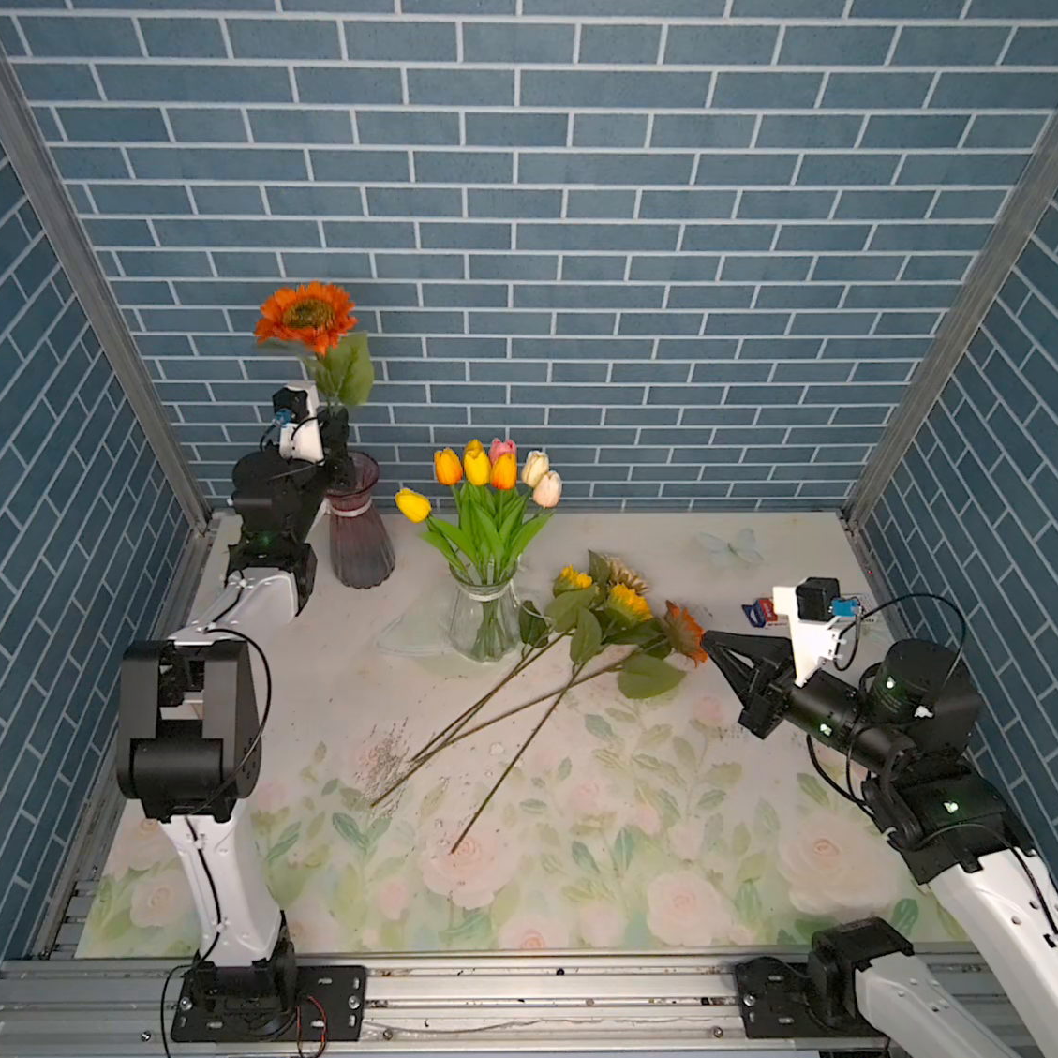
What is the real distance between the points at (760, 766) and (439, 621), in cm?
50.8
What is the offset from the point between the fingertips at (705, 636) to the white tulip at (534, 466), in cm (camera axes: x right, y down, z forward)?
-16.3, -19.8, 17.7
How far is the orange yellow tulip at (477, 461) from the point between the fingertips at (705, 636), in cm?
35.4
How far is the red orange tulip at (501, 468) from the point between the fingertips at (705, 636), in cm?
31.9
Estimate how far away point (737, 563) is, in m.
1.178
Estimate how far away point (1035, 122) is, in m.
0.802
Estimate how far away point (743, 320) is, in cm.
98.6
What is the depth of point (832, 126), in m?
0.801
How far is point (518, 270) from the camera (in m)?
0.929
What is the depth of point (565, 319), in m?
0.982
